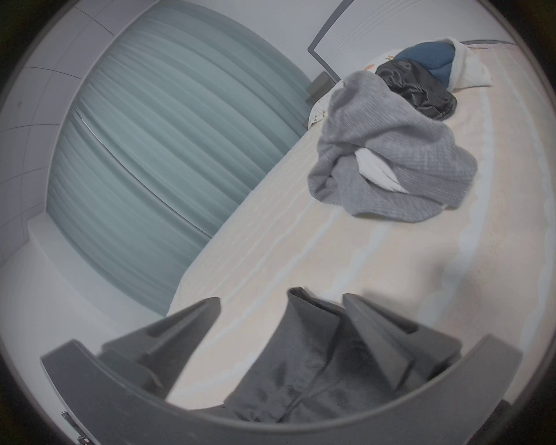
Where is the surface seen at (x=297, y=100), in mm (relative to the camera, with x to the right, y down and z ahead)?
(182, -1114, 1125)

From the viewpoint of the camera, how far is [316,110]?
75.6cm

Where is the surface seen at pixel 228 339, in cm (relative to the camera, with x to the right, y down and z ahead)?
(-7.5, 17.6, 18.6)

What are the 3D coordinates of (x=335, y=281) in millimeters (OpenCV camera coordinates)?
(56, 56, 134)

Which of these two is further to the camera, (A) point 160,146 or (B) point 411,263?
(A) point 160,146

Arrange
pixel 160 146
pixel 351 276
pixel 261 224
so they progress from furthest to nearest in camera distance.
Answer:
pixel 160 146, pixel 261 224, pixel 351 276

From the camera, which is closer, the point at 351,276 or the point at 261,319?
the point at 351,276

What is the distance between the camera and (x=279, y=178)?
1.926 ft

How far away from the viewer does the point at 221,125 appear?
40.08 inches

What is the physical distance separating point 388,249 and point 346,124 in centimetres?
14.3

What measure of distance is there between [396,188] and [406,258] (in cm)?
6.3

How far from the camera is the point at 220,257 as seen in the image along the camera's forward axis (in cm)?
50.3

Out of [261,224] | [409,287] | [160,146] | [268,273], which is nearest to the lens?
[409,287]

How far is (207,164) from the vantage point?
1.106 metres

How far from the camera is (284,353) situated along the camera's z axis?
10.8 centimetres

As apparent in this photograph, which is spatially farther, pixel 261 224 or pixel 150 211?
pixel 150 211

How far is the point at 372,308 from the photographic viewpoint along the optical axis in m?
0.066

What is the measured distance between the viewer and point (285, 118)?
1.132m

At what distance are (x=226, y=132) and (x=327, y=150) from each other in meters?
1.143

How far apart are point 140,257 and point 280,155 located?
70.72 inches

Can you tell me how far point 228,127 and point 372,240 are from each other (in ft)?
4.217

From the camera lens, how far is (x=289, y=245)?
0.234 metres

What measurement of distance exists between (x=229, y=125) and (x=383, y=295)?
133.6 cm
